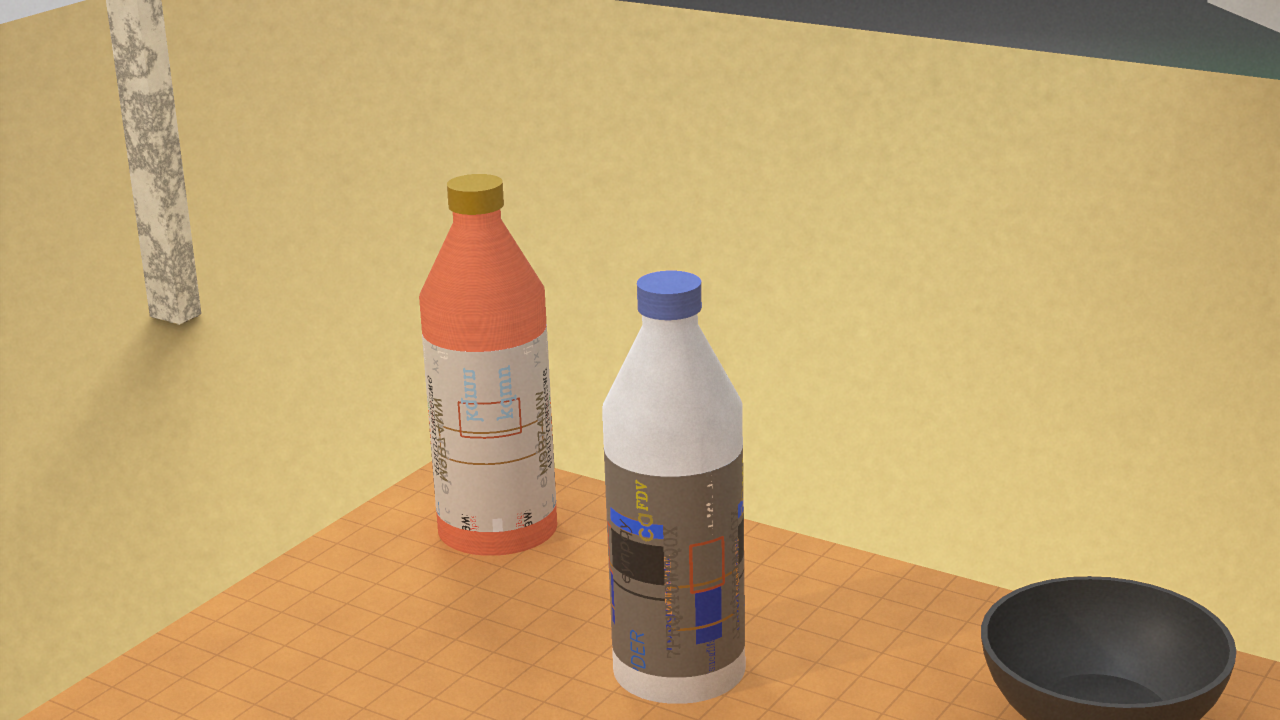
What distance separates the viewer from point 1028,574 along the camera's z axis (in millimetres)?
2824

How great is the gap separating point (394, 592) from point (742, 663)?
0.208m

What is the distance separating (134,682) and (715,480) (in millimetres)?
319

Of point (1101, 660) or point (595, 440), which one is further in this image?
point (595, 440)

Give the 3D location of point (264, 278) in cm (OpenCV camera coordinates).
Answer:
(-75.5, -16.4, 400.6)

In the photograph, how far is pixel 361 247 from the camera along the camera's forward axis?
13.634 ft

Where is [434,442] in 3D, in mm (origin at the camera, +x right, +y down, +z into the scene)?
(-115, 46, 1111)

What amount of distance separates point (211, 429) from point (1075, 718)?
2627mm

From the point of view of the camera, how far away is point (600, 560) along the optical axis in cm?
111.0

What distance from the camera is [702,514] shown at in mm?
937

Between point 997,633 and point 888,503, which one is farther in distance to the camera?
point 888,503

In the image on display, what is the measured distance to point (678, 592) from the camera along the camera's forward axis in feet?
3.120

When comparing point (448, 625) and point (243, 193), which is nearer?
point (448, 625)

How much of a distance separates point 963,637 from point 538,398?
0.264 metres

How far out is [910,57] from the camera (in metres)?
5.407

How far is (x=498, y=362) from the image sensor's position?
42.25 inches

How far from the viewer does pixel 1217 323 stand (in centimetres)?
364.1
